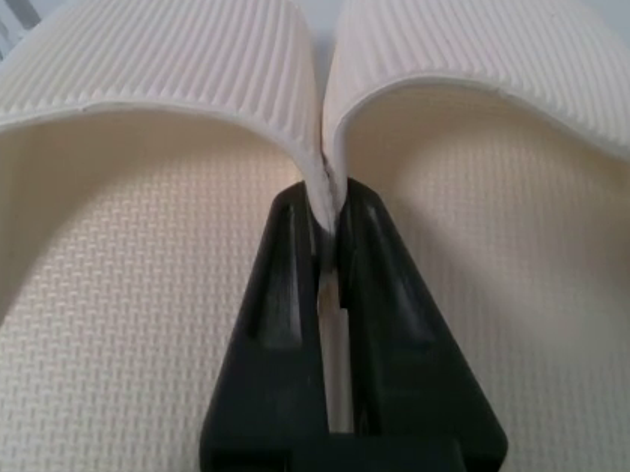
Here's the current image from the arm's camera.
- please estimate depth for pixel [18, 221]
- around 20.0 centimeters
- please estimate depth for pixel [176, 178]
- around 21.3 centimeters
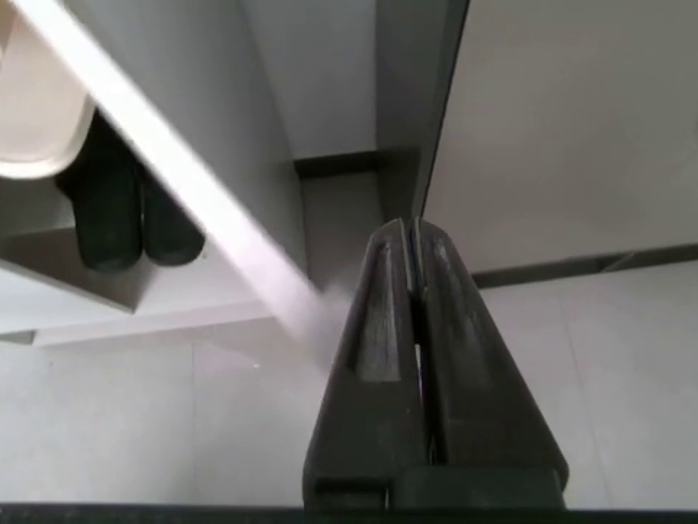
- please estimate depth for pixel [169, 235]
- around 60.8 centimeters
- please estimate depth for pixel [163, 482]
- around 86.1 centimeters
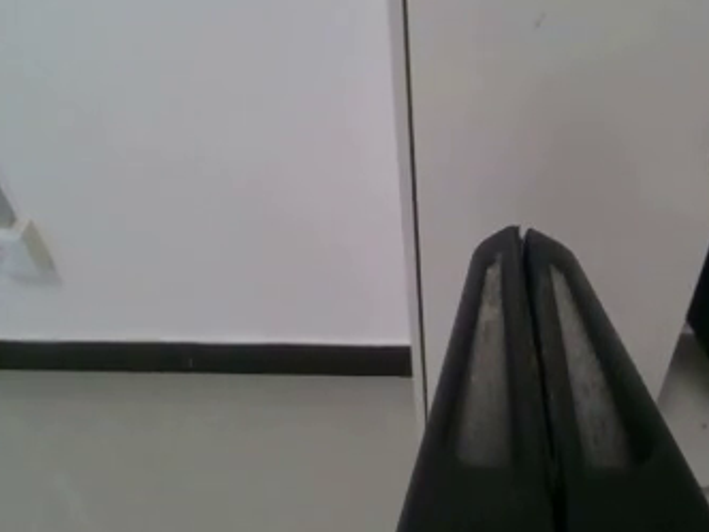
- please estimate depth for pixel [212, 355]
- around 114.5 centimeters
- please estimate depth for pixel [584, 148]
- around 49.7 centimeters
